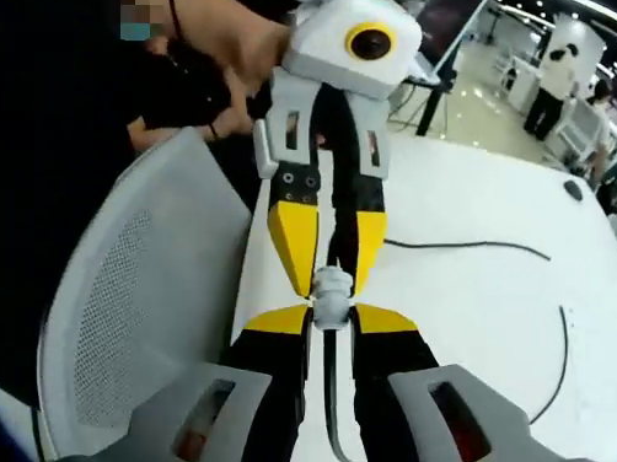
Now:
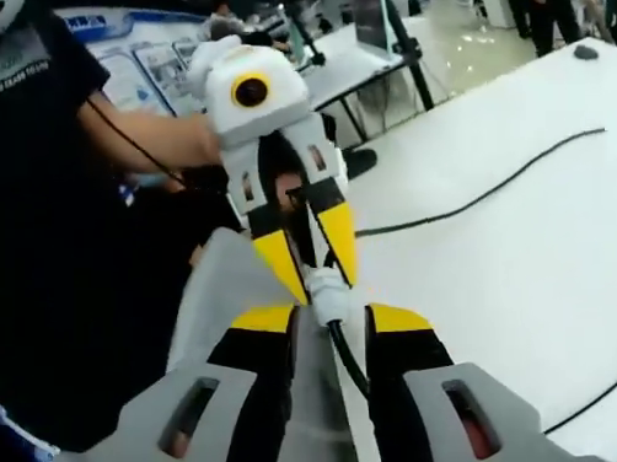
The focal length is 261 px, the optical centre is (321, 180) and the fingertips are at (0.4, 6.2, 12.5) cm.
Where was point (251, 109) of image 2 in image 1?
[353, 58]
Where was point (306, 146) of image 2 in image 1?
[367, 129]
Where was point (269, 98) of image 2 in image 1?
[377, 62]
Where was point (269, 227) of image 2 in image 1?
[303, 196]
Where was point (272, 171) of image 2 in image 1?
[317, 127]
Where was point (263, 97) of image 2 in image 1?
[375, 57]
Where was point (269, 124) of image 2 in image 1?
[350, 82]
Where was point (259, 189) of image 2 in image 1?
[306, 143]
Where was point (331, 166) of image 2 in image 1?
[383, 167]
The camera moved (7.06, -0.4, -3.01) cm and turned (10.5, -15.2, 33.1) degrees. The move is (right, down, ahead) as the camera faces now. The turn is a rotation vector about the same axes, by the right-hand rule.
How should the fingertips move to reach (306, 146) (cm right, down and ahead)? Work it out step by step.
Same point in image 1: (367, 129)
Lens distortion: small
Corrected for the turn = (367, 129) rotated by (-10.5, 15.2, -33.1) degrees = (413, 136)
Disparity in x = 413 - 306 = 107 px
Pixels from centre = 413 - 321 = 92 px
Depth = (focal length · move right - pixels from centre · move ahead) / disparity = (261 · 7.06 - 92 · (-3.01)) / 107 = (1842.66 - (-276.92)) / 107 = 2119.58 / 107 = 19.8 cm
Right of the camera = (x - centre x) · depth / focal length = (306 - 321) · 19.8 / 261 = -1.1 cm
Down from the camera = (y - centre y) · depth / focal length = (146 - 180) · 19.8 / 261 = -2.6 cm
From the fingertips = (right, down, depth) - fingertips = (-1.1, -2.6, 19.8) - (0.4, 6.2, 12.5) = (-1.5, -8.8, 7.3) cm
Would the fingertips close on that exact spot? no
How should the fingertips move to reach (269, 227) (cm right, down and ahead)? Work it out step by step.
Same point in image 1: (303, 196)
Lens distortion: small
Corrected for the turn = (303, 196) rotated by (-10.5, 15.2, -33.1) degrees = (396, 231)
Disparity in x = 396 - 269 = 127 px
Pixels from centre = 396 - 321 = 75 px
Depth = (focal length · move right - pixels from centre · move ahead) / disparity = (261 · 7.06 - 75 · (-3.01)) / 127 = (1842.66 - (-225.75)) / 127 = 2068.41 / 127 = 16.3 cm
Right of the camera ≈ -3.3 cm
Down from the camera ≈ 3.1 cm
From the fingertips = (right, down, depth) - fingertips = (-3.3, 3.1, 16.3) - (0.4, 6.2, 12.5) = (-3.7, -3.1, 3.8) cm
Would the fingertips close on that exact spot? no
